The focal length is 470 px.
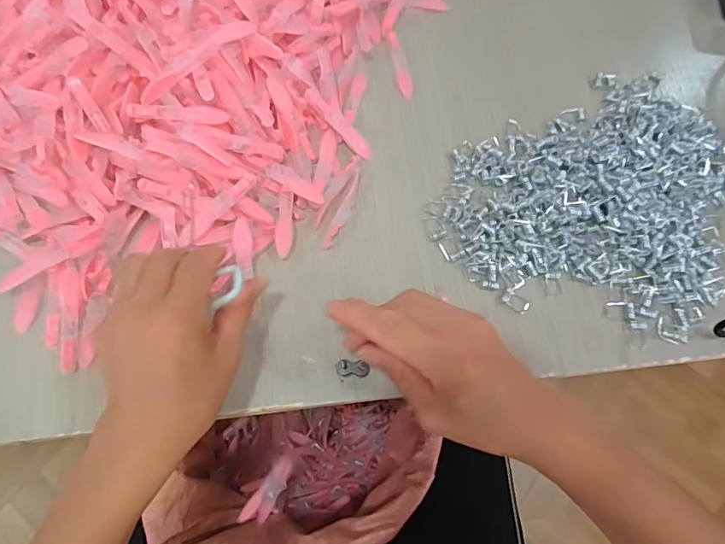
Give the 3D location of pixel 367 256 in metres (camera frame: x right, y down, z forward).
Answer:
(0.004, -0.012, 0.396)

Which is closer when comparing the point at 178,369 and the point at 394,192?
the point at 178,369

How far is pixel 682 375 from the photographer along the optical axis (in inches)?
44.68

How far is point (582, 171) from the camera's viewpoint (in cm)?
41.7

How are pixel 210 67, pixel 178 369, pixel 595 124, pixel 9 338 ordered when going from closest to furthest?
pixel 178 369, pixel 9 338, pixel 210 67, pixel 595 124

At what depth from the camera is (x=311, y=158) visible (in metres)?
0.42

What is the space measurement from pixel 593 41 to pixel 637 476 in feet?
1.35

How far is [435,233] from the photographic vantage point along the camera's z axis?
40.3 centimetres

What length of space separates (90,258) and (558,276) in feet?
1.24

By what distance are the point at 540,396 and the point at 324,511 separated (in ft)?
1.55

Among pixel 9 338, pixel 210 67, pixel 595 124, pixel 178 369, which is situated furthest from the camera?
pixel 595 124

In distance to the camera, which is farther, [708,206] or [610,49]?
[610,49]

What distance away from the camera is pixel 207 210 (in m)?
0.37

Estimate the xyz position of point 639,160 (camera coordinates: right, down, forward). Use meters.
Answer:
(0.241, -0.096, 0.421)

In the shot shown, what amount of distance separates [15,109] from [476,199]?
0.39 m

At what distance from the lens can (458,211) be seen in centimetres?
40.7

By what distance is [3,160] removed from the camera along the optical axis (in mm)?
375

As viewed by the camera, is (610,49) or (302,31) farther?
(610,49)

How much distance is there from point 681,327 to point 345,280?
27.0 cm

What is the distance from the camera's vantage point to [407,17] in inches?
19.22

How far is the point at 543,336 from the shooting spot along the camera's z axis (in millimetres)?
376

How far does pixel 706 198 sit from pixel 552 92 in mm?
165

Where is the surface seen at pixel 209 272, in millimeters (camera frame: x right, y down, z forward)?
(-94, 0, 290)
